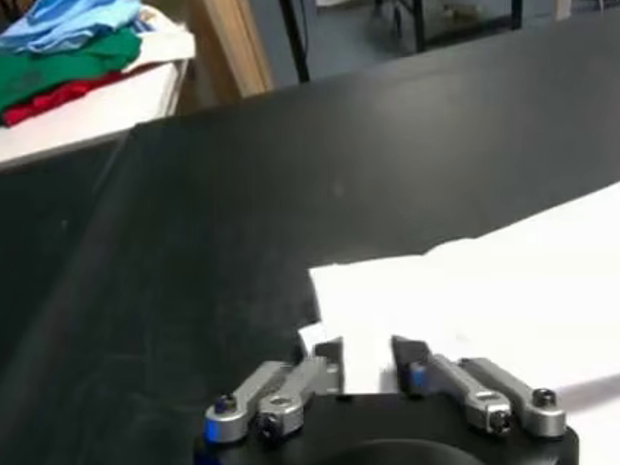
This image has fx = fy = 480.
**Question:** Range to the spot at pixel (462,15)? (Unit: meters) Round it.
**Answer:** Roughly 2.71 m.

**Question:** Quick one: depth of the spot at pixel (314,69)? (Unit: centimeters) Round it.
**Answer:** Roughly 264 cm.

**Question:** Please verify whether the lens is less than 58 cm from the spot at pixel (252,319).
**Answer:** Yes.

